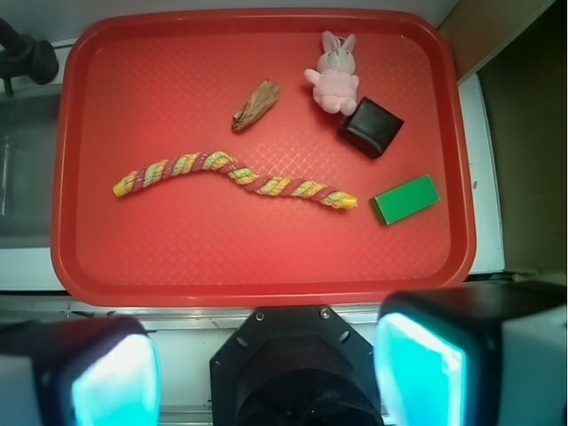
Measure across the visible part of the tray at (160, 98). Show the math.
Real span ≈ 41.3 cm
Edges: (56, 163), (465, 154)
Apparent span = √((465 - 56)² + (163 - 154)²) = 409 px
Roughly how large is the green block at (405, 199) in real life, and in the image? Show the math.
Real span ≈ 6.9 cm
Edges: (375, 214), (435, 186)
Apparent span = √((435 - 375)² + (214 - 186)²) = 66 px
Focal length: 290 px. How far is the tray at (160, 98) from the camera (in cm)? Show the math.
Depth = focal length × real span / apparent span = 290 × 41.3 / 409 = 29.3 cm
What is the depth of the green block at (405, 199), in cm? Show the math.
Depth = focal length × real span / apparent span = 290 × 6.9 / 66 = 30.3 cm
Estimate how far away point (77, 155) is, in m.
0.291
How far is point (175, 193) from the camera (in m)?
0.290
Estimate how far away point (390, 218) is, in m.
0.287
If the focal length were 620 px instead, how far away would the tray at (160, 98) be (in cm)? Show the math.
Depth = focal length × real span / apparent span = 620 × 41.3 / 409 = 62.6 cm
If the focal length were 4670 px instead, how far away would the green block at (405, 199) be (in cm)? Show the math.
Depth = focal length × real span / apparent span = 4670 × 6.9 / 66 = 488.2 cm
